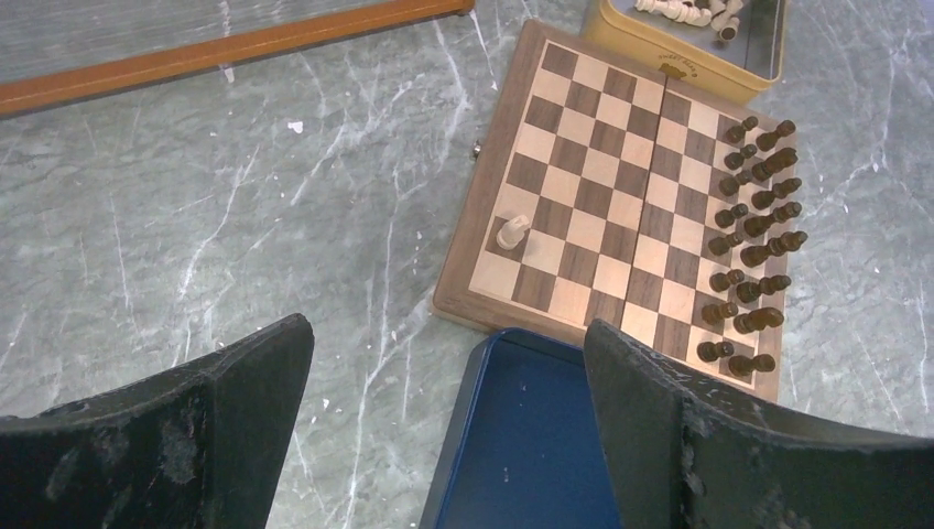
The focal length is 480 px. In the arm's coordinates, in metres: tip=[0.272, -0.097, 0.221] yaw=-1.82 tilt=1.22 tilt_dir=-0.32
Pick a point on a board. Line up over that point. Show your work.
Board: pixel (601, 159)
Spot straight below the gripper: (398, 382)
Offset right in the image ~ 0.161 m
Offset up in the image ~ 0.190 m
Image right, in the arm's axes = (cos(yaw), sin(yaw)) = (cos(-1.82), sin(-1.82)) = (-0.247, -0.969)
Image up, in the arm's axes = (-sin(yaw), cos(yaw)) = (0.969, -0.247)
Move = offset right * image right + offset up * image up = 0.161 * (-0.247, -0.969) + 0.190 * (0.969, -0.247) = (0.144, -0.203) m
Goal = tip + move = (0.272, -0.097) + (0.144, -0.203) = (0.416, -0.300) m
Length of the move = sqrt(0.144**2 + (-0.203)**2) = 0.249 m
Lined up before moving (within 0.02 m)? 0.249 >= 0.02, so no
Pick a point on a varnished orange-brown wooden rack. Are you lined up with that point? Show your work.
Varnished orange-brown wooden rack: pixel (28, 94)
Spot straight below the gripper: (398, 382)
Offset right in the image ~ -0.279 m
Offset up in the image ~ 0.192 m
Image right, in the arm's axes = (cos(yaw), sin(yaw)) = (cos(-1.82), sin(-1.82)) = (-0.247, -0.969)
Image up, in the arm's axes = (-sin(yaw), cos(yaw)) = (0.969, -0.247)
Move = offset right * image right + offset up * image up = -0.279 * (-0.247, -0.969) + 0.192 * (0.969, -0.247) = (0.255, 0.223) m
Goal = tip + move = (0.272, -0.097) + (0.255, 0.223) = (0.527, 0.126) m
Length of the move = sqrt(0.255**2 + 0.223**2) = 0.339 m
Lined up (within 0.02 m)? 0.339 >= 0.02, so no
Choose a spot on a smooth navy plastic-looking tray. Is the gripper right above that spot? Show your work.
Smooth navy plastic-looking tray: pixel (520, 473)
Spot straight below the gripper: (398, 382)
Offset right in the image ~ 0.091 m
Offset up in the image ~ -0.062 m
Image right, in the arm's axes = (cos(yaw), sin(yaw)) = (cos(-1.82), sin(-1.82)) = (-0.247, -0.969)
Image up, in the arm's axes = (-sin(yaw), cos(yaw)) = (0.969, -0.247)
Move = offset right * image right + offset up * image up = 0.091 * (-0.247, -0.969) + (-0.062) * (0.969, -0.247) = (-0.083, -0.073) m
Goal = tip + move = (0.272, -0.097) + (-0.083, -0.073) = (0.189, -0.170) m
Length of the move = sqrt((-0.083)**2 + (-0.073)**2) = 0.111 m
Lined up (within 0.02 m)? 0.111 >= 0.02, so no
